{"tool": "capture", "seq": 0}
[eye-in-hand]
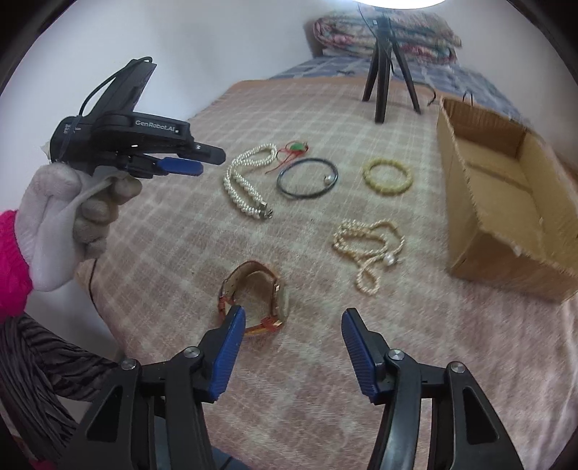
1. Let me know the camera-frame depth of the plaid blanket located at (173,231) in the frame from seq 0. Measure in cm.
25.2 cm
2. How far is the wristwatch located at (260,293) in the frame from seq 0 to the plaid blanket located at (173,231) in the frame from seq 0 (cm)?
15.3 cm
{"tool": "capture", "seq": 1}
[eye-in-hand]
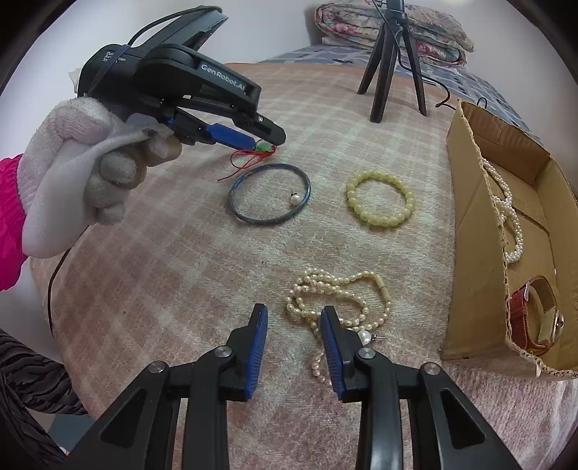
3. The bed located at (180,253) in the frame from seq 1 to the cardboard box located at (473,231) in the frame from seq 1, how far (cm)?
21.4 cm
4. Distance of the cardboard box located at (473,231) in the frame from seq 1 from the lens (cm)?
10.6 cm
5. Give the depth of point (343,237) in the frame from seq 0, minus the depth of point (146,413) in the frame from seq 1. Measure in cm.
15.2 cm
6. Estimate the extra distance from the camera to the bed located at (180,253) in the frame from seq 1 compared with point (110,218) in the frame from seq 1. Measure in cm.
5.1 cm
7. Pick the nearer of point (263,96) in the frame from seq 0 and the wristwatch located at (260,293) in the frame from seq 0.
The wristwatch located at (260,293) in the frame from seq 0
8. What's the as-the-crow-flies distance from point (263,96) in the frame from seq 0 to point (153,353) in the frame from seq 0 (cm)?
57.4 cm
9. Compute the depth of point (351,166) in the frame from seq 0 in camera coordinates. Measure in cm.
24.1 cm
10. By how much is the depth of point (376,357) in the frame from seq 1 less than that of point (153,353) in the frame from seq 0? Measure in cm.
9.5 cm
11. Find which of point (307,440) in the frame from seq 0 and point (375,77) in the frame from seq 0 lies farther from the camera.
Point (375,77) in the frame from seq 0
